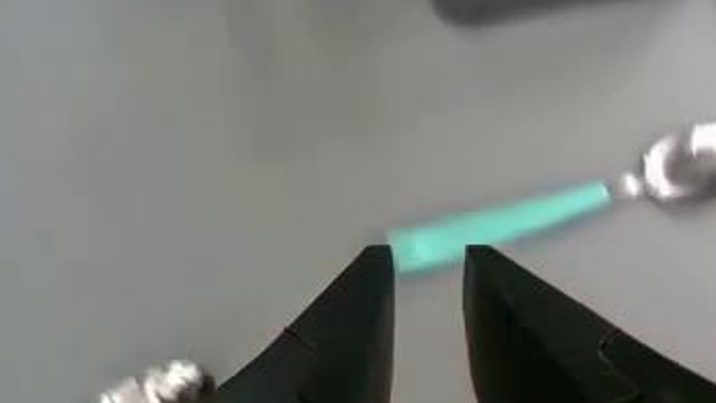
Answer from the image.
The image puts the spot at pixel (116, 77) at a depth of 34.2 centimetres.
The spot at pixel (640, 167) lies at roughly 33.0 centimetres from the camera.
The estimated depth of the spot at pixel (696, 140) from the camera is 31.9 centimetres.
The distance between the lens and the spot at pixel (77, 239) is 30.6 centimetres.
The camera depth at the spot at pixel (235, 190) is 31.9 centimetres.
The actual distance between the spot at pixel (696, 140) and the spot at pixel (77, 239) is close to 29.6 centimetres.
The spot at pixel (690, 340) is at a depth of 29.6 centimetres.
